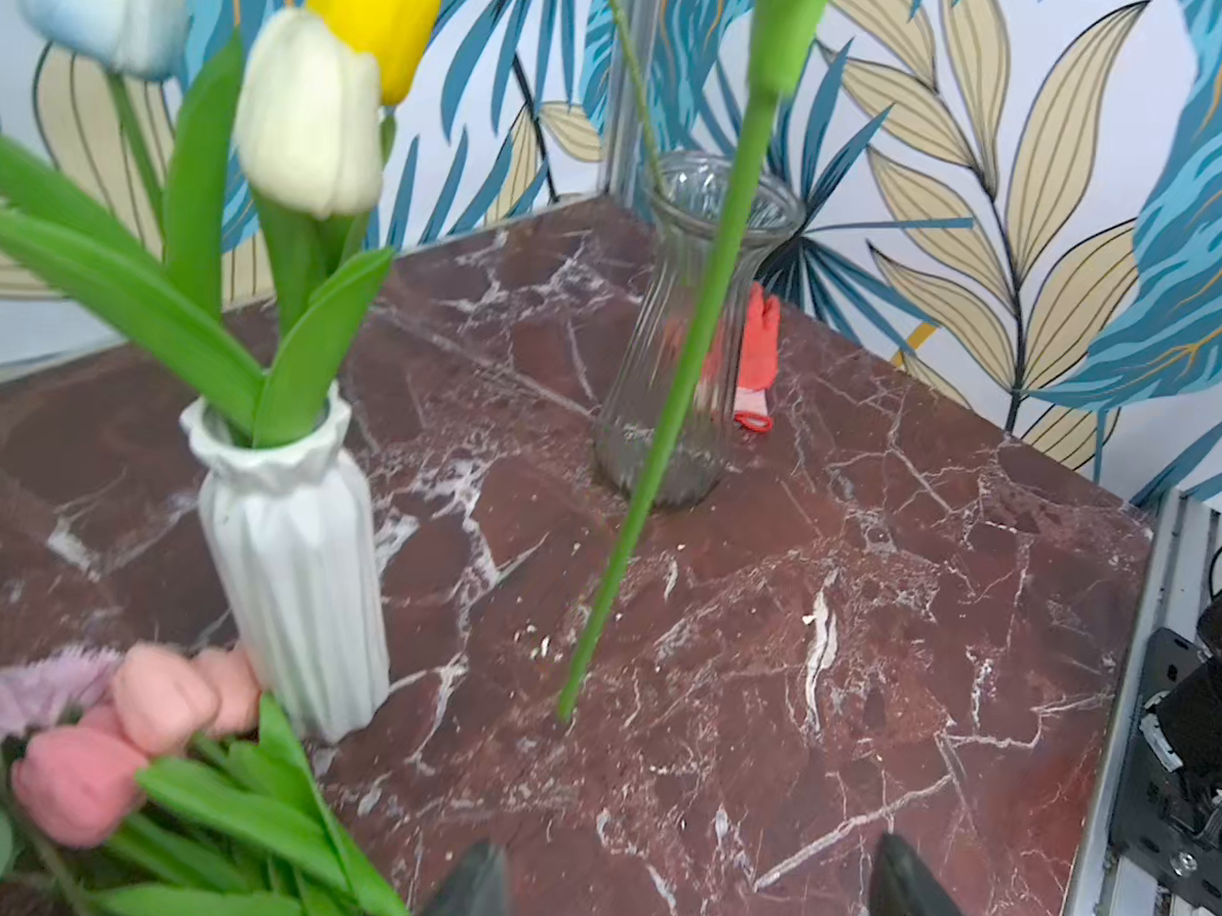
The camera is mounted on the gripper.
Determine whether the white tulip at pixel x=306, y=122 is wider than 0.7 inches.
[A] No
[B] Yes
B

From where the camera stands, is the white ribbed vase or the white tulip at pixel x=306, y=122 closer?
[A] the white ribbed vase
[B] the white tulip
B

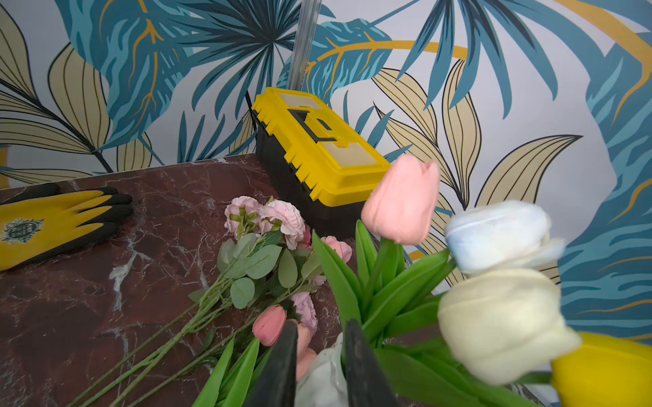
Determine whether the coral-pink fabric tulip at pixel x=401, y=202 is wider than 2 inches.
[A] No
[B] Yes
A

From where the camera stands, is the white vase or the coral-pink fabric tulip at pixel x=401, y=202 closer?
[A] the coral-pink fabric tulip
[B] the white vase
A

